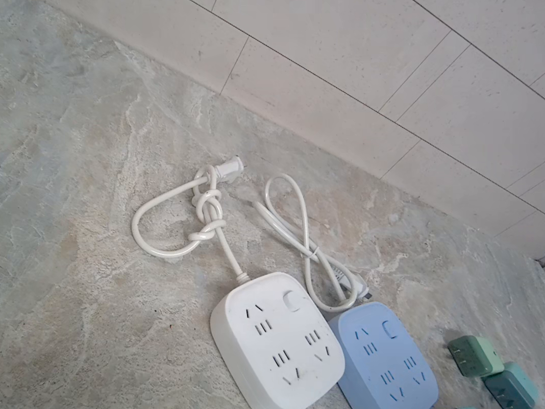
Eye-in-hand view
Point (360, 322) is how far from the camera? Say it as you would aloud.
Thirteen inches
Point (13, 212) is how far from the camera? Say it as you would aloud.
Nine inches
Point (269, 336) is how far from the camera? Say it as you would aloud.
Ten inches
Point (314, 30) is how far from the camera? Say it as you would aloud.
Twenty-one inches
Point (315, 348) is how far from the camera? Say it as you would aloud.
Eleven inches
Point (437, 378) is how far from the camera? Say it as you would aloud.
Sixteen inches
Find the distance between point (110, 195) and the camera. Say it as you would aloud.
Eleven inches
